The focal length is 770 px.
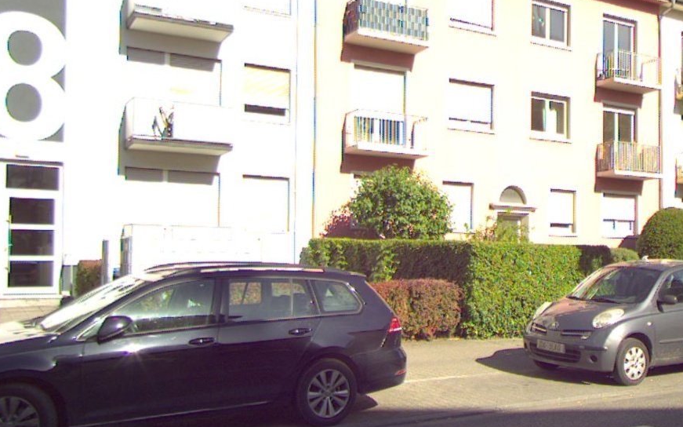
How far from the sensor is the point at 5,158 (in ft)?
58.9

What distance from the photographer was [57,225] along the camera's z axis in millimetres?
18315

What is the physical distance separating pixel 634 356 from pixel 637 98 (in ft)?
63.1

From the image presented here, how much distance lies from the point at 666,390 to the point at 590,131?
17.8 m

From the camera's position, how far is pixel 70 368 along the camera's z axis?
642 centimetres

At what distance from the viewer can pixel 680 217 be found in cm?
2390

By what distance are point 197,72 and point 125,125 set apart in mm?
2376

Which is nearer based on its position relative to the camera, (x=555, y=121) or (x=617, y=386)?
(x=617, y=386)

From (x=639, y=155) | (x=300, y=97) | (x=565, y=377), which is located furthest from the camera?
(x=639, y=155)

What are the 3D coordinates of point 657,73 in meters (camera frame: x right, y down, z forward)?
(11.42, -4.87, 26.90)

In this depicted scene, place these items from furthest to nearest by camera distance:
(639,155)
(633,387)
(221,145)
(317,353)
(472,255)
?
(639,155) → (221,145) → (472,255) → (633,387) → (317,353)

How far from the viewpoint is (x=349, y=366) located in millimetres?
7605

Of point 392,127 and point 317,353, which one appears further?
point 392,127

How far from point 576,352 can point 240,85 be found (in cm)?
1318

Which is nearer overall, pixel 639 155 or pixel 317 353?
pixel 317 353

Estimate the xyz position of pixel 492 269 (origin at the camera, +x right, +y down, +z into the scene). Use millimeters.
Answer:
(2794, 986, 14010)

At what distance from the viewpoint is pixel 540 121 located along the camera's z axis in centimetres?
2506

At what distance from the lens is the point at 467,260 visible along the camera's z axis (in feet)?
45.3

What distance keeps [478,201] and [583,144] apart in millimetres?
4812

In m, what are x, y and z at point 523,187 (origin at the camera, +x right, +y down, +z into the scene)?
(5.79, -0.79, 24.01)

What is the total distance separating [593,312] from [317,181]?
12275mm

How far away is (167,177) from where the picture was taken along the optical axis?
1943 centimetres

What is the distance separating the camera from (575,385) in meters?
9.13
